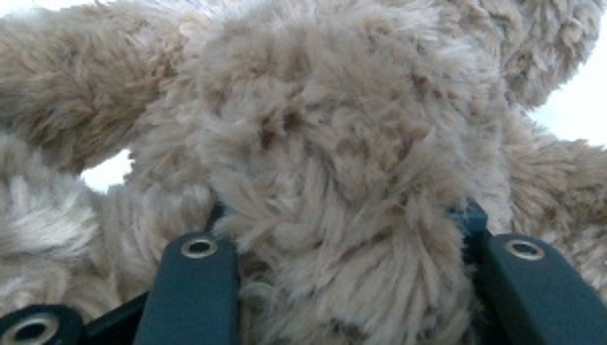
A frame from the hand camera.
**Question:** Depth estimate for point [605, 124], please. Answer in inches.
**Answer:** 10.0 in

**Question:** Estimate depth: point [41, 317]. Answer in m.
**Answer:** 0.065 m

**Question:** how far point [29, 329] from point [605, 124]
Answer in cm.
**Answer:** 29.0 cm

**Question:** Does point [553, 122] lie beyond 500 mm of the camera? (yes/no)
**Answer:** no

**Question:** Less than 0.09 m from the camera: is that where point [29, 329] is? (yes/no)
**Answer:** yes

